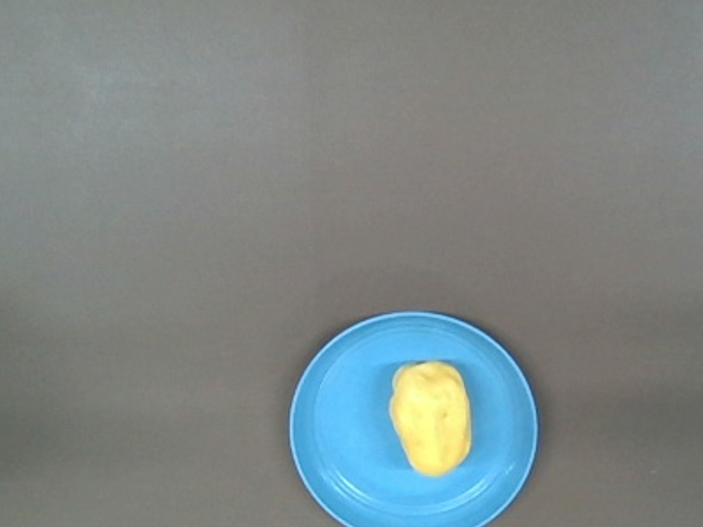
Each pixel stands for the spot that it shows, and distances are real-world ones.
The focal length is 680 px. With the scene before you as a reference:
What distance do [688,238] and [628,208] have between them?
0.053 m

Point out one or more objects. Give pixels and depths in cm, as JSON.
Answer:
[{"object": "potato", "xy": [431, 415], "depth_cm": 49.5}, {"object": "plate", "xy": [347, 448], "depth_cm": 55.9}]

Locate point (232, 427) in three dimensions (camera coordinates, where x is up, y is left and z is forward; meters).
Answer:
(-0.138, 0.098, 0.575)

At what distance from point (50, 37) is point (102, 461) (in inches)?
13.50

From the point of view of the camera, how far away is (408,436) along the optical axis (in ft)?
1.654

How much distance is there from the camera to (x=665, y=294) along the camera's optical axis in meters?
0.515

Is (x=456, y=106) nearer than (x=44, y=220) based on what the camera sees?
Yes

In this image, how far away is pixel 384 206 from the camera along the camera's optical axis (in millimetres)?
534

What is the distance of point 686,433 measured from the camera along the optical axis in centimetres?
52.7

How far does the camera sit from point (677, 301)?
515mm

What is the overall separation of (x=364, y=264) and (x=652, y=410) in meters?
0.263

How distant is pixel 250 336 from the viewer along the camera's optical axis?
1.844ft

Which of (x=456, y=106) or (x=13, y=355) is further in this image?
(x=13, y=355)

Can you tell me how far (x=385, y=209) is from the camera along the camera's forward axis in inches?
21.04

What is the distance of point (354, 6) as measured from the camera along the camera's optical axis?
517 mm

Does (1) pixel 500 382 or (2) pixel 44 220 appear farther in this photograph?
(2) pixel 44 220

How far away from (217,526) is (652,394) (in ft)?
1.266

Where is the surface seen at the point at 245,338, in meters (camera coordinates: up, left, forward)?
(-0.061, 0.085, 0.563)
